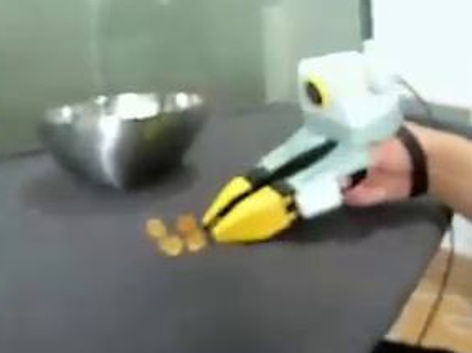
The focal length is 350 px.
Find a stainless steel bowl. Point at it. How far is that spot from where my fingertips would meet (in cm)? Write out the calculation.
Where the fingertips would meet: at (192, 344), depth ≈ 12.4 cm
Stainless steel bowl: at (121, 141), depth ≈ 31.7 cm
Forward = object depth - fingertip depth = 31.7 - 12.4 = 19.3 cm
Right of the fingertips ≈ -7.0 cm
Down from the fingertips ≈ -11.4 cm
Distance = sqrt(forward^2 + right^2 + down^2) = sqrt(19.3^2 + (-7.0)^2 + (-11.4)^2) = 23.5 cm
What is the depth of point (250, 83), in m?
1.049
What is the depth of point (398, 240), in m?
0.262
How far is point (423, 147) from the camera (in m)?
0.257
